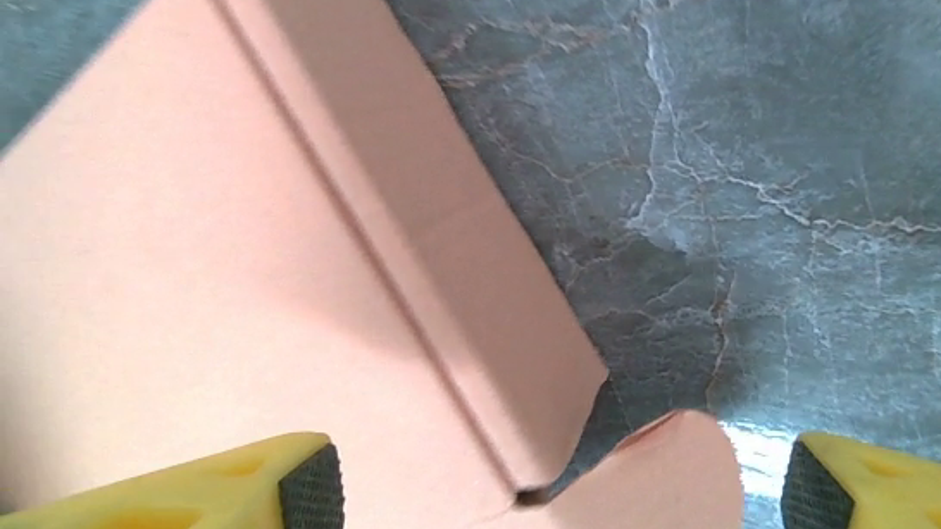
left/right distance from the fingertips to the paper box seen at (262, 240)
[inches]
1.9 inches left
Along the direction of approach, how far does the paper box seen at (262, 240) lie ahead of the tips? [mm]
about 28 millimeters
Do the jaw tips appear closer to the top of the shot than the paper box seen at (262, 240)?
no
